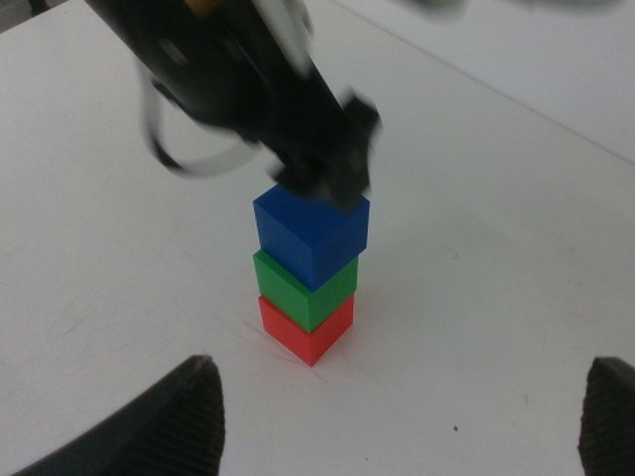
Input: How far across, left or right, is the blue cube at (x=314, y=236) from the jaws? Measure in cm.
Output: Left by 4.2 centimeters
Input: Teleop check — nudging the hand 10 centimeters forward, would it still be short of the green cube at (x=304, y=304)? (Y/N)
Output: Y
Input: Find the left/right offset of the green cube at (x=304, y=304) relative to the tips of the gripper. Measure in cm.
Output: Left by 5.3 centimeters
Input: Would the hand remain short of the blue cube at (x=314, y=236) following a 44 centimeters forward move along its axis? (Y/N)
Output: N
